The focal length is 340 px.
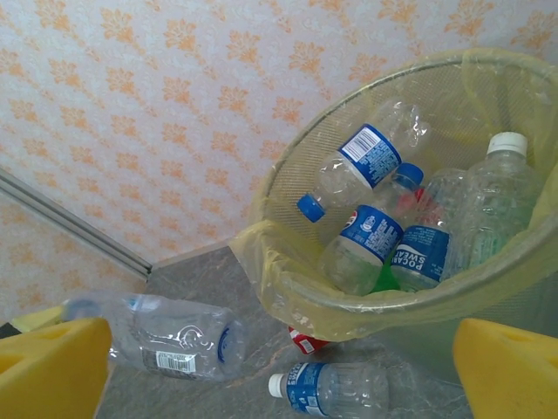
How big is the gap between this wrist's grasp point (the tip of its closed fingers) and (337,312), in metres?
0.15

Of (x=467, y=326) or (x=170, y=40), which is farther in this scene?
(x=170, y=40)

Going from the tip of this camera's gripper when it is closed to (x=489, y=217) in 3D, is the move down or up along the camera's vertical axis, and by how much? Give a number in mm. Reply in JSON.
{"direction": "up", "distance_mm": 26}

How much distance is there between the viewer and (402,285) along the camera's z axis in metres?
0.33

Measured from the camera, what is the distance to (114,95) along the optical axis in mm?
591

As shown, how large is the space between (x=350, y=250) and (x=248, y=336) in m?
0.36

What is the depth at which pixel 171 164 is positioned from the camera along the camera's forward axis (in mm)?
701

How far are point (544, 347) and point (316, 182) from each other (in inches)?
12.01

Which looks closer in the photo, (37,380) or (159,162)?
(37,380)

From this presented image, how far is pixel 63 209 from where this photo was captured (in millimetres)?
840

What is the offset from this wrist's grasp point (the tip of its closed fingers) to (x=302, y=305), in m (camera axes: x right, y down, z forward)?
(0.014, 0.039, 0.162)

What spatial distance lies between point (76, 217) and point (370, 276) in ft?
2.64

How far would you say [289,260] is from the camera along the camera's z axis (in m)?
0.29

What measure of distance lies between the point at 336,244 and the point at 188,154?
0.43m

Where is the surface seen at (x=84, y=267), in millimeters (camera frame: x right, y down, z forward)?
(-509, 156, 868)

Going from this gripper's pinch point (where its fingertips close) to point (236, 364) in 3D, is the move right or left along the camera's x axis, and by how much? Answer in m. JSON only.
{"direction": "left", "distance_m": 0.033}

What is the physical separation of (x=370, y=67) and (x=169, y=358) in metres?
0.47

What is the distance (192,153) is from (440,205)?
486 mm

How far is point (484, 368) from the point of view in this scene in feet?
0.27

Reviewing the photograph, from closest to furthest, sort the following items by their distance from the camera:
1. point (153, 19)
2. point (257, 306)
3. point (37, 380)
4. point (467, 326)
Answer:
point (37, 380), point (467, 326), point (153, 19), point (257, 306)

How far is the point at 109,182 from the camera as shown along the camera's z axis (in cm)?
75.8

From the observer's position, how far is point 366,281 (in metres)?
0.34

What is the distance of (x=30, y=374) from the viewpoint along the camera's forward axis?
64 mm

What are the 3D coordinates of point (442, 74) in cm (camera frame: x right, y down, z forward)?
(15.5, -12.8, 32.8)

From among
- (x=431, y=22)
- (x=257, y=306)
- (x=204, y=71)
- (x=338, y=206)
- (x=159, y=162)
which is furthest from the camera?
(x=159, y=162)

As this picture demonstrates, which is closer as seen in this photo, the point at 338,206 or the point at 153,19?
the point at 338,206

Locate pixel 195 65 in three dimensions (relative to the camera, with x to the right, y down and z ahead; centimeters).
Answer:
(-13.7, -22.3, 53.7)
